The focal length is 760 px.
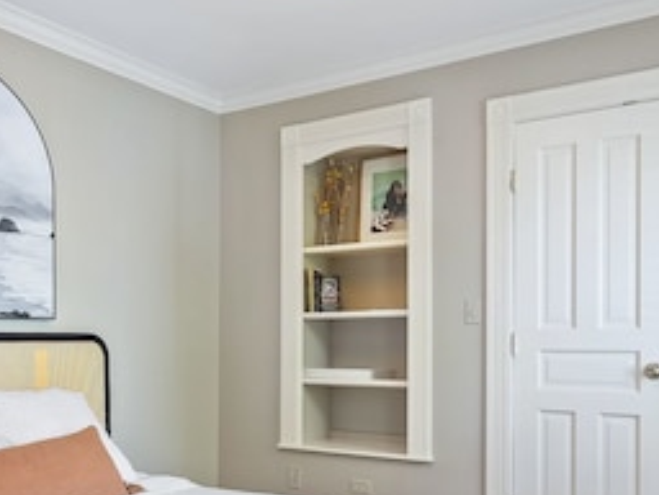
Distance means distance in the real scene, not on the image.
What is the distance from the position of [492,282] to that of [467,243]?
233 millimetres

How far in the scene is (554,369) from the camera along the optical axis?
3.53 m

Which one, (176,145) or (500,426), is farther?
(176,145)

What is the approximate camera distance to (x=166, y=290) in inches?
159

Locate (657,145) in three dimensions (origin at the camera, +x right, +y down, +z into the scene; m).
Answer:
(1.33, -0.39, 3.45)

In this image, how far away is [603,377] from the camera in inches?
135

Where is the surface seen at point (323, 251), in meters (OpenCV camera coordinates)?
(-0.05, 0.04, 4.18)

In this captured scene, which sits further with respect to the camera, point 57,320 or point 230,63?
point 230,63

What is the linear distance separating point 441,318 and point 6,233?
2069 millimetres

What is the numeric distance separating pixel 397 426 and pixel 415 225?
1119mm

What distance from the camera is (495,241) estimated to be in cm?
370

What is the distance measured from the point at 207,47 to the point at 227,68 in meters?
0.30

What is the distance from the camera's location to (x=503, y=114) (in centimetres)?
377

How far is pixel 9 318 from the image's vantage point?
3110mm

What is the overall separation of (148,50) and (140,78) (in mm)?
233

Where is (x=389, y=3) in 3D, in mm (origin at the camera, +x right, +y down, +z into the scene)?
(228, -991, 3423)

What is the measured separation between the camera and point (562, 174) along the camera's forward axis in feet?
11.9

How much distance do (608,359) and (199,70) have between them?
2456 millimetres

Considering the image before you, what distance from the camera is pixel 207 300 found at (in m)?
4.35

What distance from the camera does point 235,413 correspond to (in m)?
4.29

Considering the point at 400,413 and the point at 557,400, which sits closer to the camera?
the point at 557,400
